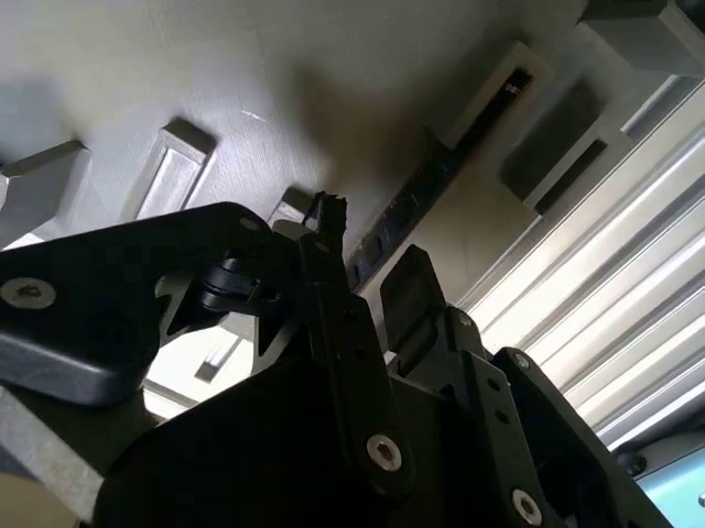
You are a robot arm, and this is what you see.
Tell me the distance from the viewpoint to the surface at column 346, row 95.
about 14.9 cm
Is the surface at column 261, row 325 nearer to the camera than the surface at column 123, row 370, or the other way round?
the surface at column 123, row 370
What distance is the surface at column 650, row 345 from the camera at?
about 21.4 cm
